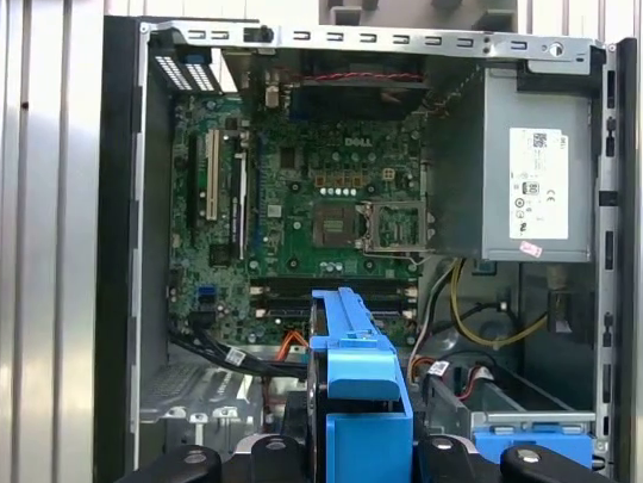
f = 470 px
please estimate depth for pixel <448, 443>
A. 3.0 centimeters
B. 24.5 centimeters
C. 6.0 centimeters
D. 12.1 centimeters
D
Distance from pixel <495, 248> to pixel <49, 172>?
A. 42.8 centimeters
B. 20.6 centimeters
A
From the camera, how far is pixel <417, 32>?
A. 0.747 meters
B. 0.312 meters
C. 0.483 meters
B
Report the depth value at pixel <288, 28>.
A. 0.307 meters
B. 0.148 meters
A
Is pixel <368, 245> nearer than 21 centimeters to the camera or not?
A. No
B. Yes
A
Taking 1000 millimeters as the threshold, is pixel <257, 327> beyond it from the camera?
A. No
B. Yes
A
